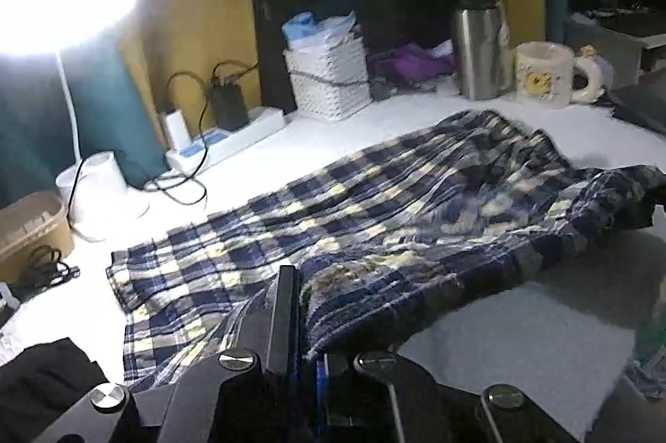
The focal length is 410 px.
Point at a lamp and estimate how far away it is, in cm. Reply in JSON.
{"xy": [48, 7], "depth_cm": 30.6}
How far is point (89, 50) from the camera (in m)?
0.411
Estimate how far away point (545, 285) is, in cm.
28.7
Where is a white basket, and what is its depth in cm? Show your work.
Location: (325, 101)
Edge pixels: (292, 89), (368, 76)
Apparent size = √((368 - 292)² + (89 - 76)²) = 77 px
Actual size ≈ 12.3 cm
Depth = focal length × actual size / apparent size = 410 × 12.3 / 77 = 65.5 cm
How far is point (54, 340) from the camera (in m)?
0.317
